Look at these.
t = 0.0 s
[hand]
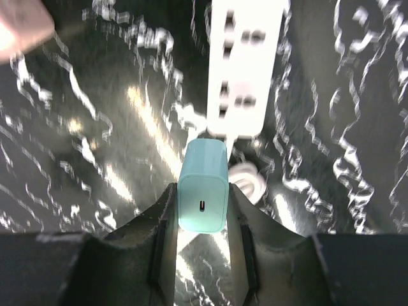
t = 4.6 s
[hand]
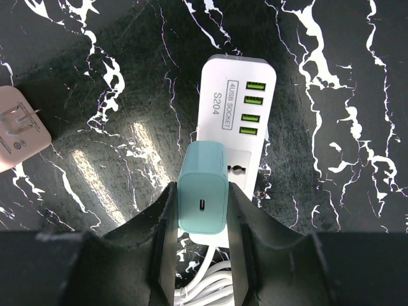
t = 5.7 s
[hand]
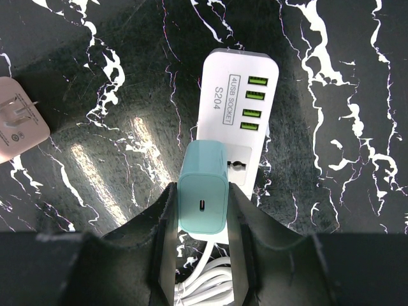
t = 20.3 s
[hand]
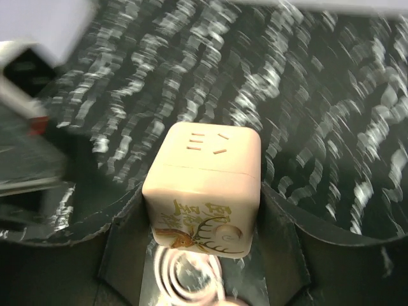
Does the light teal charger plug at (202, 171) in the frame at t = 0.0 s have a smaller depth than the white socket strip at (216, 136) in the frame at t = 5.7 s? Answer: Yes
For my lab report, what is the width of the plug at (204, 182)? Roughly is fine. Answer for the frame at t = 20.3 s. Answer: 2 inches
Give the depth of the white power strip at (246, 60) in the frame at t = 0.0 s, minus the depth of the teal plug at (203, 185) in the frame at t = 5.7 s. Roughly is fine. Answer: 2 inches
